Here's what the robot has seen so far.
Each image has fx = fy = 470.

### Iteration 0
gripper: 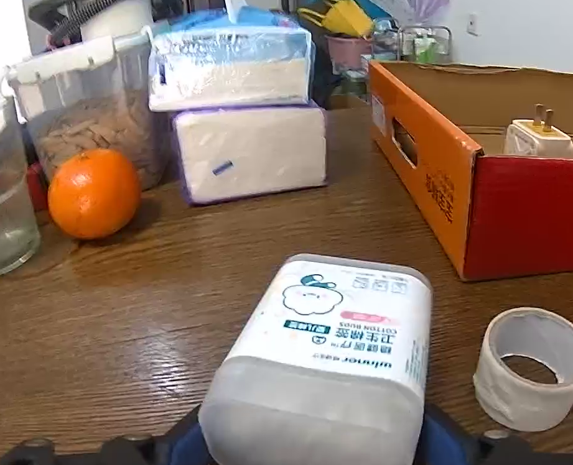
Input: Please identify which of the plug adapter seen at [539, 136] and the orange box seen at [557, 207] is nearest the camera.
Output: The orange box.
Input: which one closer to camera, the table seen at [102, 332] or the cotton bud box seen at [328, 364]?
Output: The cotton bud box.
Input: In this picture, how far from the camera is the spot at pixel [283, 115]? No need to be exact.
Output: 0.29 meters.

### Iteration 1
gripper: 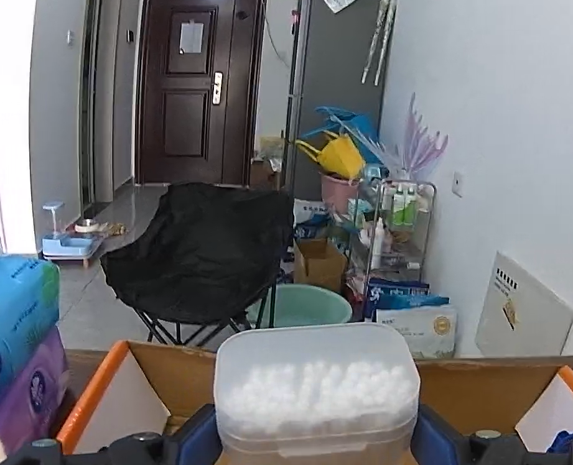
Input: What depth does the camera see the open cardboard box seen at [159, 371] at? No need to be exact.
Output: 0.30 meters.
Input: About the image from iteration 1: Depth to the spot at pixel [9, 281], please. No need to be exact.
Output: 0.27 meters.
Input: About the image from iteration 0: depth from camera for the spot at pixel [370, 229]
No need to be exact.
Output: 0.27 meters.
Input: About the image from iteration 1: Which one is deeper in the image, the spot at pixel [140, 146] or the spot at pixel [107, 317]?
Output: The spot at pixel [140, 146].
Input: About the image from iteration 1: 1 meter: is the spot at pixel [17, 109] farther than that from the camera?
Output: Yes.
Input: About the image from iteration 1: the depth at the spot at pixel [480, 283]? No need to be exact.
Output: 1.43 meters.
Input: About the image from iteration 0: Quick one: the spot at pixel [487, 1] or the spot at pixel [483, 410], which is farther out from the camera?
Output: The spot at pixel [487, 1].
